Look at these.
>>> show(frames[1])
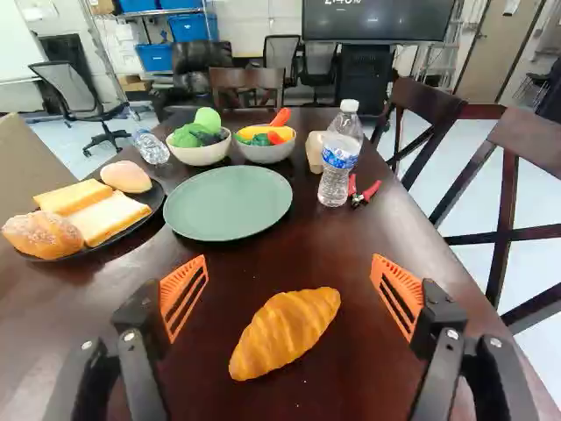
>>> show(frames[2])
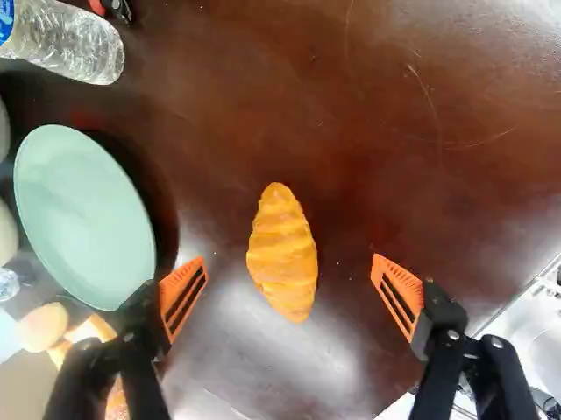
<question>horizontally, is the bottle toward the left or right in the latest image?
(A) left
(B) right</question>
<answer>A</answer>
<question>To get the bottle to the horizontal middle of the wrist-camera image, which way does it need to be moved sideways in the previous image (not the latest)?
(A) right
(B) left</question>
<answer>A</answer>
